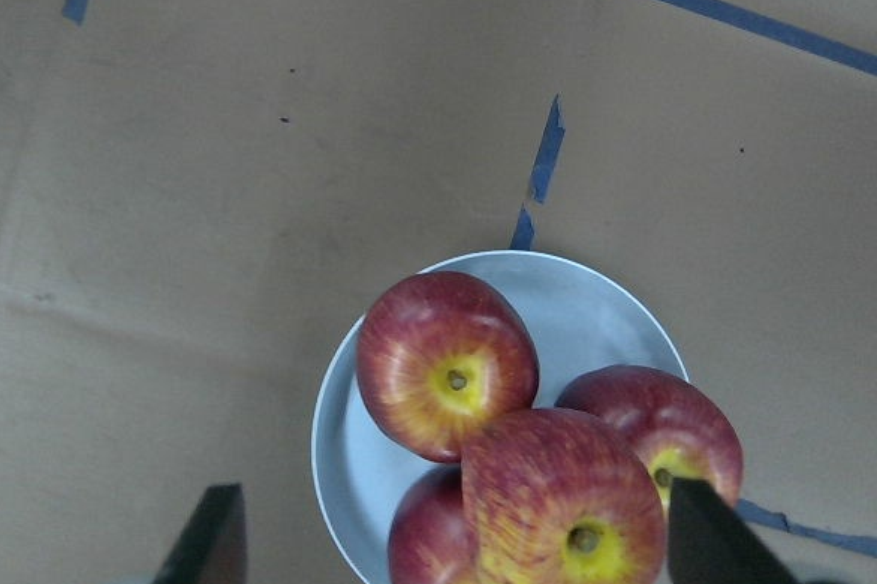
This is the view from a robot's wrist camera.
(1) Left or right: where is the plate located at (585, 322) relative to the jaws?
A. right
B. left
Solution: A
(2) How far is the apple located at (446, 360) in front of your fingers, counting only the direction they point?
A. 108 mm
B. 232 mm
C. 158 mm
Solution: A
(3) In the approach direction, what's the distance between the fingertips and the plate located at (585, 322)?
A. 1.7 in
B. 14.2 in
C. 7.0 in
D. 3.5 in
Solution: C
